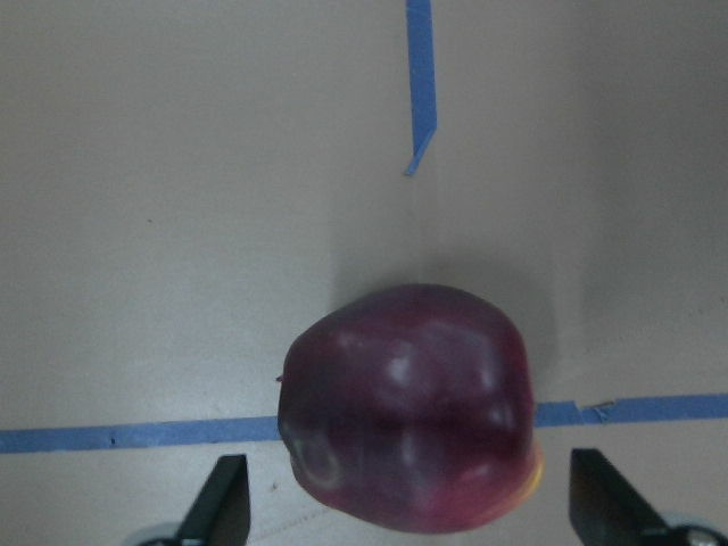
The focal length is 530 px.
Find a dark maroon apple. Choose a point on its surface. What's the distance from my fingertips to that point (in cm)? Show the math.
Where the fingertips would meet: at (405, 463), depth ≈ 16.0 cm
Dark maroon apple: at (405, 406), depth ≈ 14.9 cm
Forward = object depth − fingertip depth = 14.9 − 16.0 = -1.1 cm
Right of the fingertips ≈ -0.1 cm
Down from the fingertips ≈ -2.0 cm
Distance = √(forward² + right² + down²) = √((-1.1)² + (-0.1)² + (-2.0)²) = 2.3 cm
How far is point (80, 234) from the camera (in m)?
0.218
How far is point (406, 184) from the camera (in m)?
0.211
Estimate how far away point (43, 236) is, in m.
0.219
